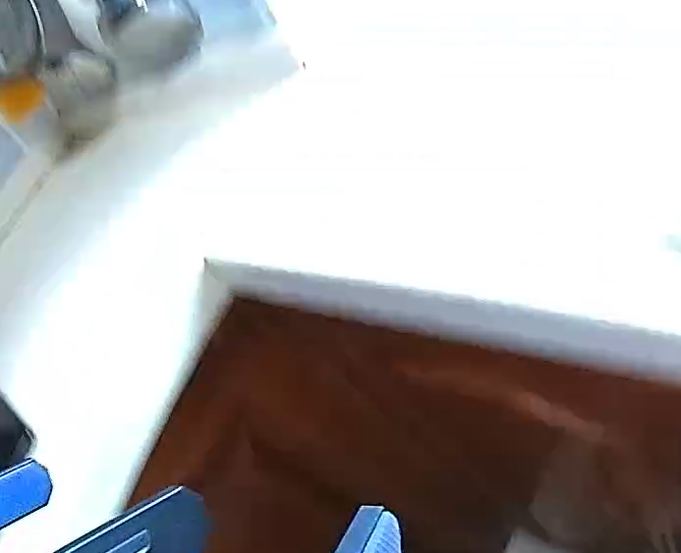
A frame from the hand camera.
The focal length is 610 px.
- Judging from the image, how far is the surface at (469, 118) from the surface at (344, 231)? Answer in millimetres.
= 104
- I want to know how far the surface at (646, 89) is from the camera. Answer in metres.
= 0.320
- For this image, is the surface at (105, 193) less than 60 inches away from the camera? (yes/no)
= yes
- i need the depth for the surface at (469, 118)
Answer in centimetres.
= 38.0
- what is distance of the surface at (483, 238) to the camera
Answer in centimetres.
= 31.8
